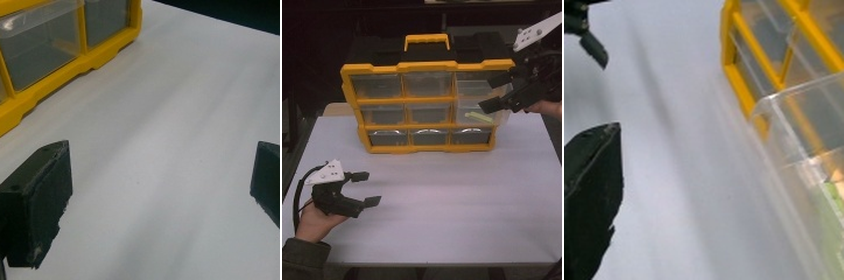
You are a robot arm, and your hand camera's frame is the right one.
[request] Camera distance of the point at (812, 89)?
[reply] approximately 16.8cm
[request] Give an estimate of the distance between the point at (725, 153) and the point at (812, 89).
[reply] approximately 31.8cm
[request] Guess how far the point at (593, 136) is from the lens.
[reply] approximately 9.1cm
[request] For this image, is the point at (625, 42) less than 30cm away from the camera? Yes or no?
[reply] no
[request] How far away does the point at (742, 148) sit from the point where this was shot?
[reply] approximately 48.6cm
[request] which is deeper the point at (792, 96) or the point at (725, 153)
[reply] the point at (725, 153)
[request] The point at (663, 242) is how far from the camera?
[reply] approximately 42.4cm
